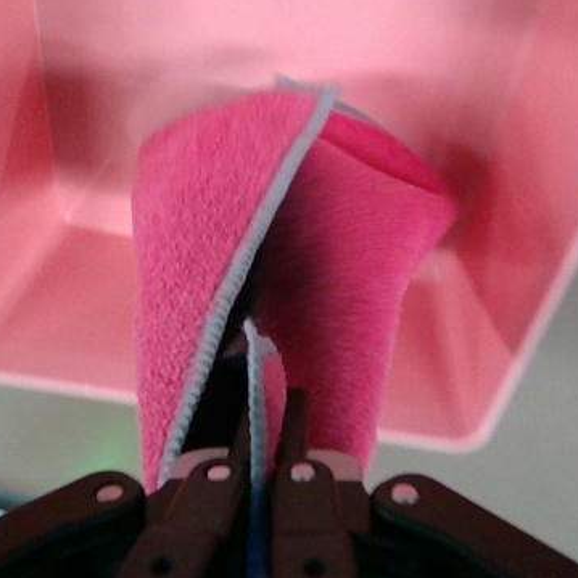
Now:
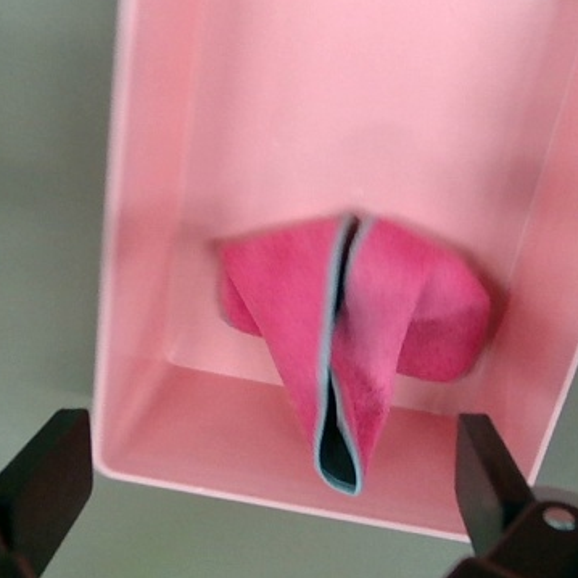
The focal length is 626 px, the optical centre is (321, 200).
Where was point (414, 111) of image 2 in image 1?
out of view
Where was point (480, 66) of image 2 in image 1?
out of view
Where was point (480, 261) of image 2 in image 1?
[457, 104]
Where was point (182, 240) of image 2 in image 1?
[56, 75]
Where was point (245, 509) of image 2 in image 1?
hidden
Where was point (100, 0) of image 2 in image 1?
out of view
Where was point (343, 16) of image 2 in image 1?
out of view
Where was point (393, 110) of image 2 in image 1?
out of view
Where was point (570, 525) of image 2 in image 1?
on the gripper
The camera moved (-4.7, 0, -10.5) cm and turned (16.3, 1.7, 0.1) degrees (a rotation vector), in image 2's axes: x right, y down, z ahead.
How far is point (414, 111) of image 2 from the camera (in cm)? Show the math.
In image 1: out of view, so can't triangulate
Depth ≈ 37.5 cm
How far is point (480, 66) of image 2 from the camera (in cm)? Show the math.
In image 1: out of view, so can't triangulate
Depth ≈ 36.5 cm
